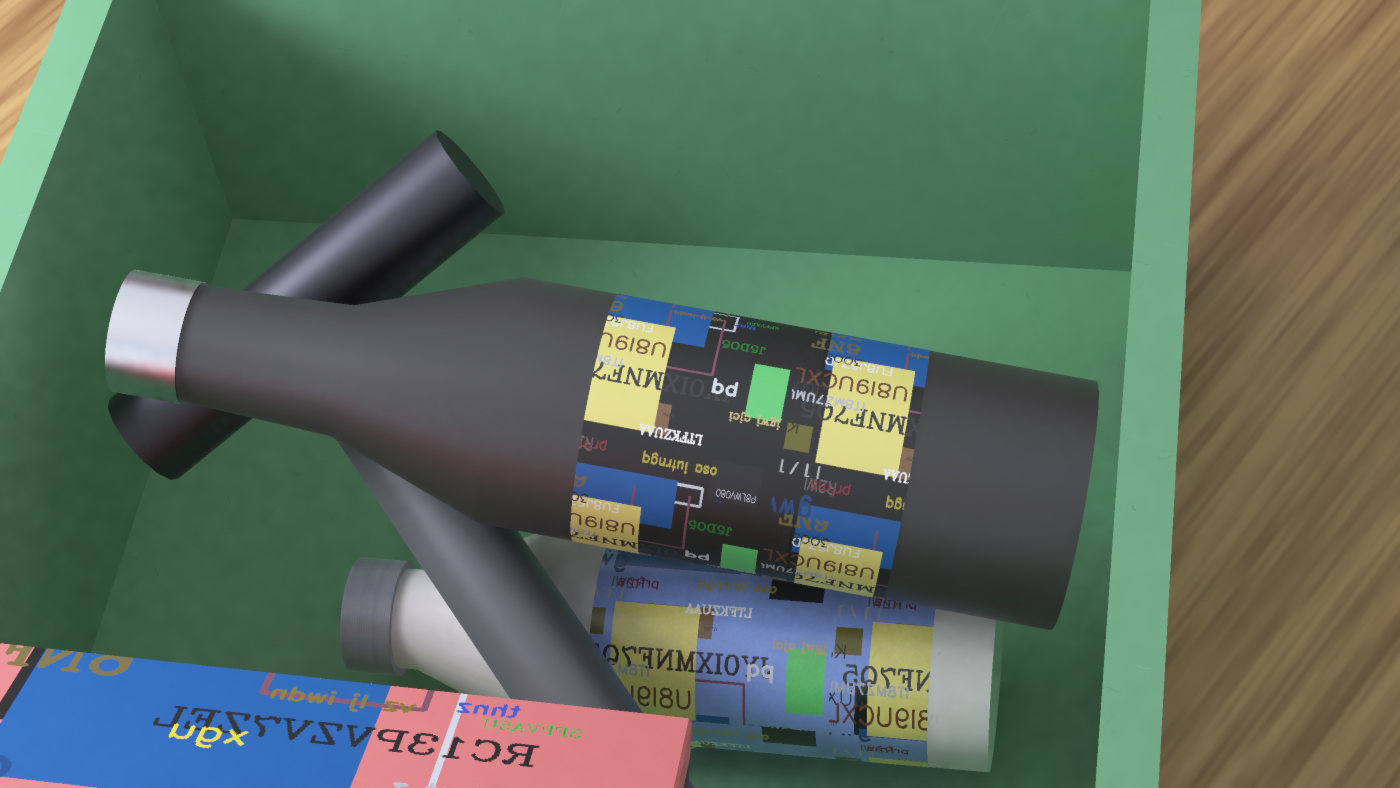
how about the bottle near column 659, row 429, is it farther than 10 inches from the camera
Yes.
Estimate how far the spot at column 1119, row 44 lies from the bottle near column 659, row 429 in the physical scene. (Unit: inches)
7.3 inches.
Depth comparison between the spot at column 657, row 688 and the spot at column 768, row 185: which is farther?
The spot at column 768, row 185.
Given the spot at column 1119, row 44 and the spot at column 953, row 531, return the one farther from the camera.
The spot at column 1119, row 44.
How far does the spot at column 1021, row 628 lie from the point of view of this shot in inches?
28.0 inches.
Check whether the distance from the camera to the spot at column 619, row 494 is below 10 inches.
No.
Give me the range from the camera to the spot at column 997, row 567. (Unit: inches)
24.0 inches.
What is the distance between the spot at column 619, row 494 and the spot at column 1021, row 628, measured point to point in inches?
5.9 inches.
